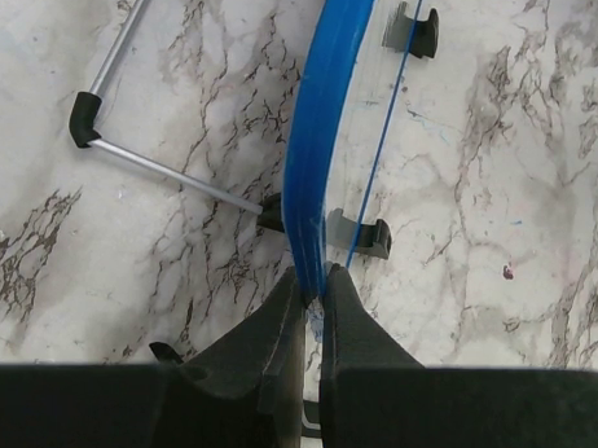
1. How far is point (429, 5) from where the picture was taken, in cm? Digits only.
34.2
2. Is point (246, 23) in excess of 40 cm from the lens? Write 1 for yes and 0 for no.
0
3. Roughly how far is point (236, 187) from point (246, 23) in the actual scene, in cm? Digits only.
9.7
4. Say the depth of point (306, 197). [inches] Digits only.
3.8
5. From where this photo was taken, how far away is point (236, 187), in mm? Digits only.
271
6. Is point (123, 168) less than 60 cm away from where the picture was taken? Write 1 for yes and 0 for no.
1
